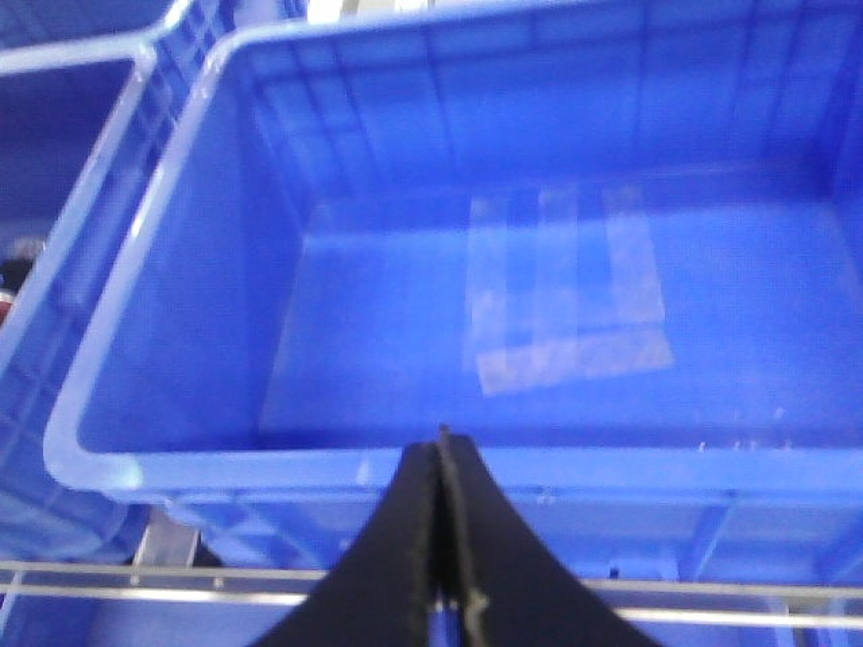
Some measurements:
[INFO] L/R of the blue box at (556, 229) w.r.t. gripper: right
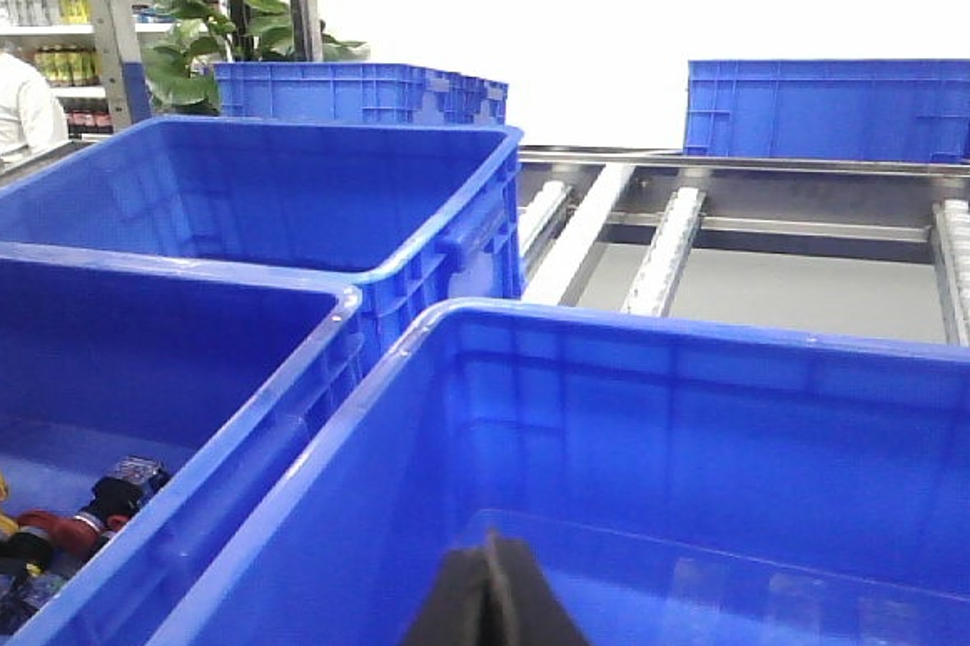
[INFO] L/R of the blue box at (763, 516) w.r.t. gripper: right
